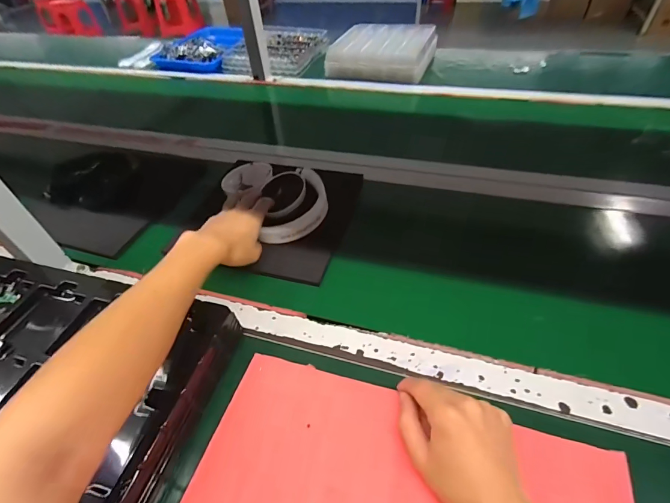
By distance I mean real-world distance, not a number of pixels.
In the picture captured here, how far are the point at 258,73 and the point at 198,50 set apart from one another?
0.907ft

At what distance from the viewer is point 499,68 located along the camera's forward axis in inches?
37.28

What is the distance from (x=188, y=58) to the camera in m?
1.106

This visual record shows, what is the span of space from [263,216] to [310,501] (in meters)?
0.344

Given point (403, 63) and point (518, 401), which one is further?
point (403, 63)

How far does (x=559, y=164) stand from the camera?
79.5 cm

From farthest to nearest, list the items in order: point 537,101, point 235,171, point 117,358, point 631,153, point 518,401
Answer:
1. point 537,101
2. point 631,153
3. point 235,171
4. point 518,401
5. point 117,358

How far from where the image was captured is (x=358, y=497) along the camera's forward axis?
31.7cm

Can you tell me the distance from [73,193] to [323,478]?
625mm

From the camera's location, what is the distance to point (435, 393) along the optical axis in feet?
1.040

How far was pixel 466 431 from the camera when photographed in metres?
0.290

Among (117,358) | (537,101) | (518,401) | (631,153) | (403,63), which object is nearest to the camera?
(117,358)

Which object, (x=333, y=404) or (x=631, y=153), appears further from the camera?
(x=631, y=153)

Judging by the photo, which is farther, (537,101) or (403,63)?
(403,63)

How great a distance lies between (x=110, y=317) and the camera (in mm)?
296

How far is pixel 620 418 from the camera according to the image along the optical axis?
34.9 cm

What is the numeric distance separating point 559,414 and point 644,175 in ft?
1.951

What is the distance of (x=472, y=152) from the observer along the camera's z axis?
2.818ft

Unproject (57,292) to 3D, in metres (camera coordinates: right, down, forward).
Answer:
(-0.365, 0.054, 0.471)

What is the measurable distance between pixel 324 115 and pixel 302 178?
55.2 cm

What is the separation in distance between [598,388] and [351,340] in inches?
10.31

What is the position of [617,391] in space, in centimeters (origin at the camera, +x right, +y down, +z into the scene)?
(29.0, 14.4, 36.7)

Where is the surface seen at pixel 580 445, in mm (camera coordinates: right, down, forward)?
(233, 184, 340)
